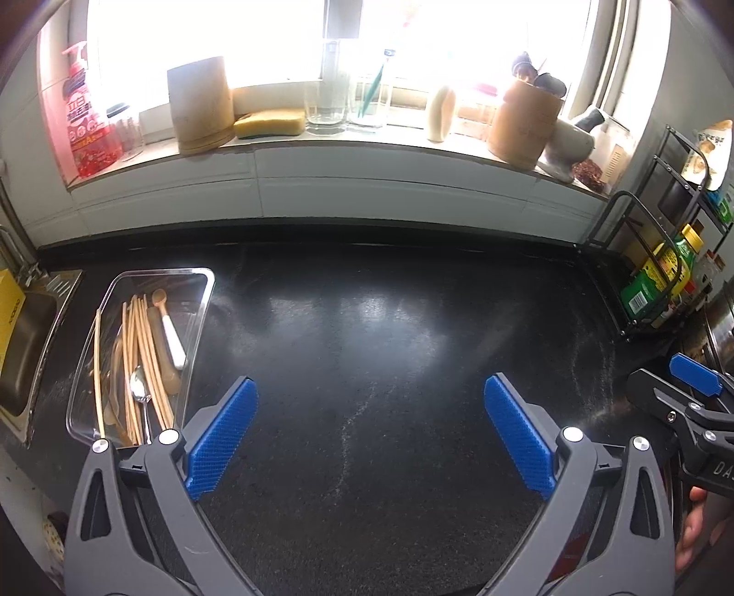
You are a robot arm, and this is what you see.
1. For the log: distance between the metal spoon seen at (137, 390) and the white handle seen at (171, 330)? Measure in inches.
~4 in
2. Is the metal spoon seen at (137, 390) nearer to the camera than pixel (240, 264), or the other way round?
Closer: the metal spoon seen at (137, 390)
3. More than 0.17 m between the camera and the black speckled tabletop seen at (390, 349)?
yes
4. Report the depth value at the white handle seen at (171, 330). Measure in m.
Estimated at 0.32 m.
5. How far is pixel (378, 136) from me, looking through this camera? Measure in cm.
Maybe 36 cm.
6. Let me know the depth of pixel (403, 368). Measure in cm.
Somewhere near 34 cm.
